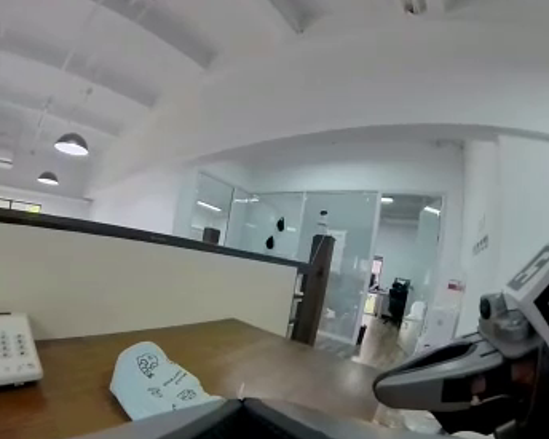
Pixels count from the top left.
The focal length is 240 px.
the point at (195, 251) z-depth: 0.75 m
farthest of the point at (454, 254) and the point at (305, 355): The point at (454, 254)
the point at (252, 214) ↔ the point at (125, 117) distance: 3.03 m
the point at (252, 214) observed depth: 4.71 m
